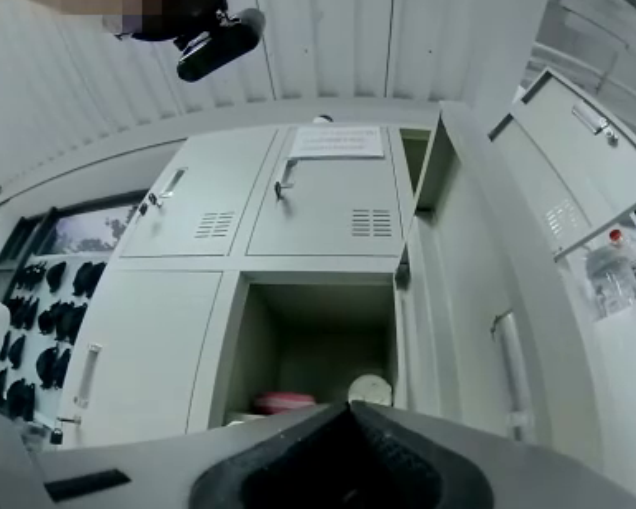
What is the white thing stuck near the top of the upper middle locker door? It is a paper sign with printed text on it.
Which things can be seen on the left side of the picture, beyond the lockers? A window and rows of dark items on the wall
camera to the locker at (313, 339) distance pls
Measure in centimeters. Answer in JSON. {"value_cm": 72.9}
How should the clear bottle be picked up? Gently, without squeezing it hard
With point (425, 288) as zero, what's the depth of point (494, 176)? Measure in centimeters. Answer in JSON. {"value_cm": -9.4}
